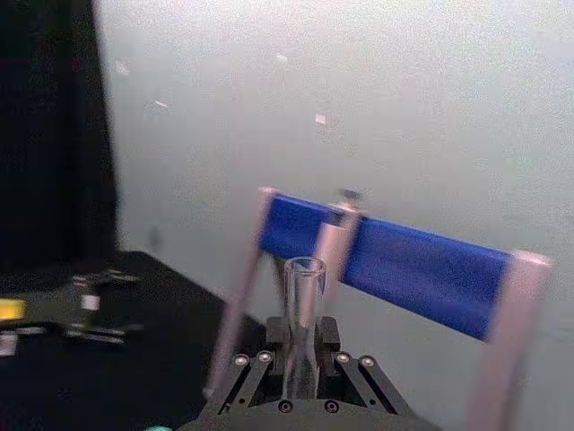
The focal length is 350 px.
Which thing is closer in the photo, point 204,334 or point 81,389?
point 81,389

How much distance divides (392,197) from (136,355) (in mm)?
435

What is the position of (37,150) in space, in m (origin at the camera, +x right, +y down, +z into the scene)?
(-0.624, -0.164, 0.881)

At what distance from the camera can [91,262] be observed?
0.822 meters

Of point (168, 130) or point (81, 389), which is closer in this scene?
point (81, 389)

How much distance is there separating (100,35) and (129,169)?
1.163 feet

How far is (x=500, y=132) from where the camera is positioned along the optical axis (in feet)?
1.137

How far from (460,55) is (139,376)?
0.558 metres

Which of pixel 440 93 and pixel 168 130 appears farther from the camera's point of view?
pixel 168 130

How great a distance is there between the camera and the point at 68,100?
0.910 metres

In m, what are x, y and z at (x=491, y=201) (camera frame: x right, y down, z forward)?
(0.213, -0.015, 0.361)

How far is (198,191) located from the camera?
2.366 ft

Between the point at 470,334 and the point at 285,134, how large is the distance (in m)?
0.373

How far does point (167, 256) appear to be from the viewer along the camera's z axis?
855mm

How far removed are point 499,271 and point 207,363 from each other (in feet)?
1.376

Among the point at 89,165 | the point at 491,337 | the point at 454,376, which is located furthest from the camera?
the point at 89,165

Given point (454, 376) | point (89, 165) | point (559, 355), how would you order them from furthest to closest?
point (89, 165) → point (454, 376) → point (559, 355)

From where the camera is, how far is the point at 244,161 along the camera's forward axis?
24.12 inches

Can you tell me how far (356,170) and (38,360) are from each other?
1.716 ft

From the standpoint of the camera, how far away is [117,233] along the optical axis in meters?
1.036

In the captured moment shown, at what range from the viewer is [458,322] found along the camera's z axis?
27.6 centimetres

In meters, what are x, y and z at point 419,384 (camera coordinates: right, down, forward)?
(0.172, 0.216, 0.448)

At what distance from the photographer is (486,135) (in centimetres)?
35.5
